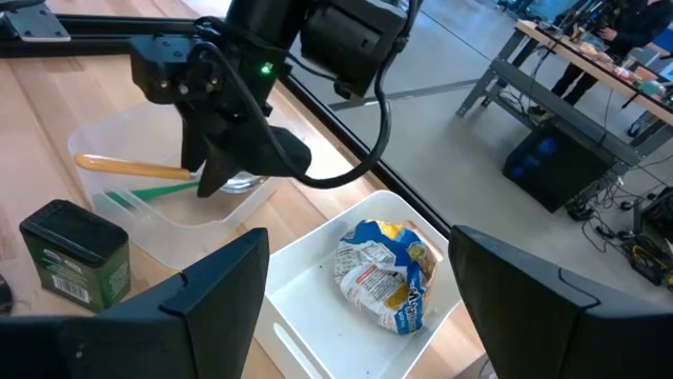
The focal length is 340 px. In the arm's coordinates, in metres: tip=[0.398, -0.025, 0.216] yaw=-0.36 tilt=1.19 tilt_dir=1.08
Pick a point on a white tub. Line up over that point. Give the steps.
White tub: pixel (315, 322)
Where the gripper would land: below the image
Gap right in the image: about 0.044 m
Gap up in the image: about 0.085 m
Image right, in the arm's axes = (cos(yaw), sin(yaw)) = (cos(-0.36), sin(-0.36)) = (0.936, -0.352)
Image up, in the arm's axes = (-sin(yaw), cos(yaw)) = (0.352, 0.936)
Move = gap right * image right + gap up * image up = 0.044 * (0.936, -0.352) + 0.085 * (0.352, 0.936) = (0.071, 0.064) m
Goal = tip + move = (0.398, -0.025) + (0.071, 0.064) = (0.469, 0.039) m
Distance to move = sqrt(0.071^2 + 0.064^2) = 0.096 m
Lined up to begin with (within 0.02 m)? 0.096 >= 0.02, so no
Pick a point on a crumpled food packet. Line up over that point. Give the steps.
Crumpled food packet: pixel (380, 276)
Where the gripper would land: below the image
Gap right in the image: about 0.086 m
Gap up in the image: about 0.105 m
Image right, in the arm's axes = (cos(yaw), sin(yaw)) = (cos(-0.36), sin(-0.36)) = (0.936, -0.352)
Image up, in the arm's axes = (-sin(yaw), cos(yaw)) = (0.352, 0.936)
Move = gap right * image right + gap up * image up = 0.086 * (0.936, -0.352) + 0.105 * (0.352, 0.936) = (0.117, 0.068) m
Goal = tip + move = (0.398, -0.025) + (0.117, 0.068) = (0.515, 0.043) m
Distance to move = sqrt(0.117^2 + 0.068^2) = 0.135 m
Lined up to begin with (within 0.02 m)? 0.135 >= 0.02, so no
